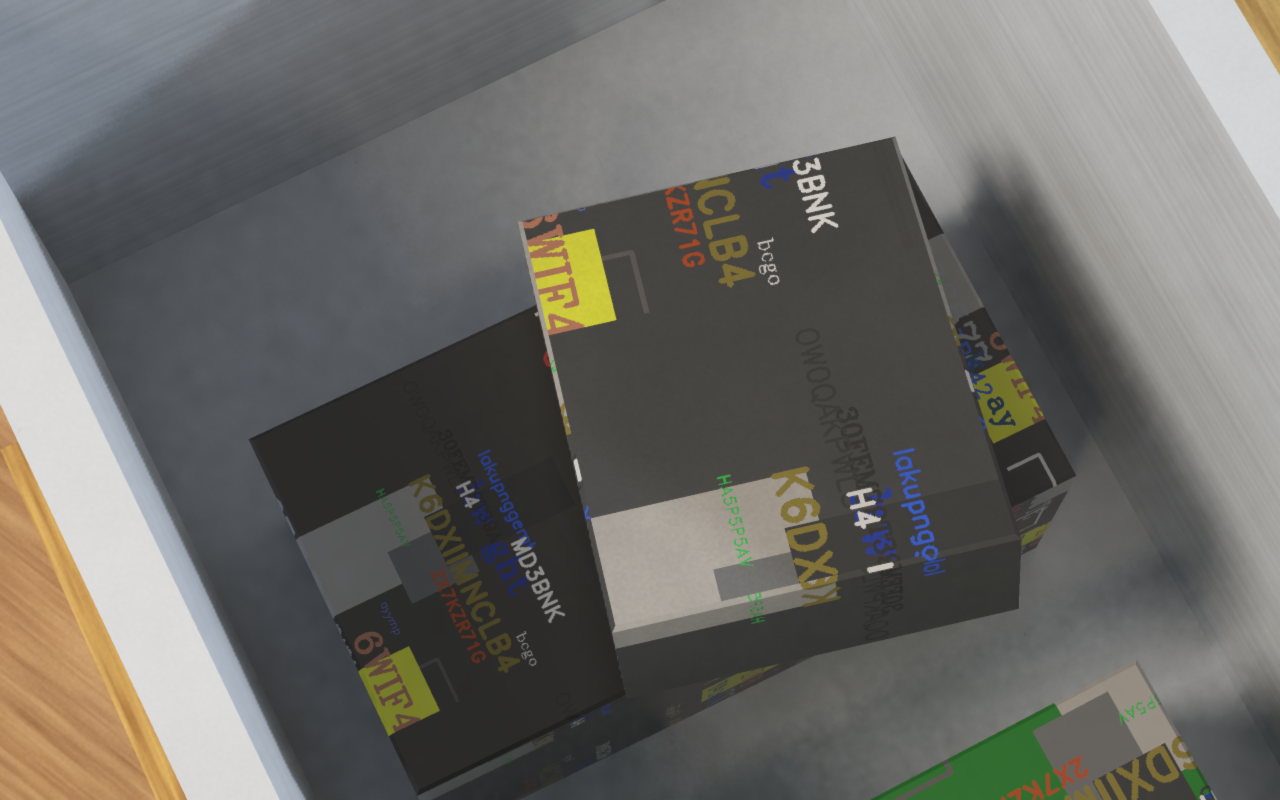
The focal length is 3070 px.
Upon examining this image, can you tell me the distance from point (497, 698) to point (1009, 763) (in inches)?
3.68

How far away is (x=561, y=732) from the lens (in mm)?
566

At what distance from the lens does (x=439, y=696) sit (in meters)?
0.560

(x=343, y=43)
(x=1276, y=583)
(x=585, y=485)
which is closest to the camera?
(x=585, y=485)

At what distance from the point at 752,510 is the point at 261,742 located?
9.4 centimetres

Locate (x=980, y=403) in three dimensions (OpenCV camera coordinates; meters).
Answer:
(0.064, 0.001, 0.575)

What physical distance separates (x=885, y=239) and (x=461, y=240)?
0.130 meters

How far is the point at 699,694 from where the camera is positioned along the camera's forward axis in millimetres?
600

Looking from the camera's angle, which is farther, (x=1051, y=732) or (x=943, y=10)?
(x=943, y=10)

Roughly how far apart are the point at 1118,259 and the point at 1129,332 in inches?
0.80

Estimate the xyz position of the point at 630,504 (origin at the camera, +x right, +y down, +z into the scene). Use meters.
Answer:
(-0.002, 0.018, 0.525)

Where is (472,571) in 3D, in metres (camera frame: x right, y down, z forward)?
(-0.031, 0.032, 0.566)

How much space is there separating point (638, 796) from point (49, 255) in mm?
162

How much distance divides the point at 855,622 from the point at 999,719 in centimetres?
10.2

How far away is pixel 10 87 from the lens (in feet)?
1.799

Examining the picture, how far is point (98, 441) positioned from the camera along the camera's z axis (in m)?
0.464

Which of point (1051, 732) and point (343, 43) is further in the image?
point (343, 43)

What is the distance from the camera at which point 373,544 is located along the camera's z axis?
0.568 metres

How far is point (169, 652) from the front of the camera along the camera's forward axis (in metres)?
0.456

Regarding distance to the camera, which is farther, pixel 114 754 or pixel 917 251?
pixel 114 754

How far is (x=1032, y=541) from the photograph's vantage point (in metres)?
0.620

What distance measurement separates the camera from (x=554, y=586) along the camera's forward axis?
22.26 inches

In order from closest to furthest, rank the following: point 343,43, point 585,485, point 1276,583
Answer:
point 585,485 → point 1276,583 → point 343,43
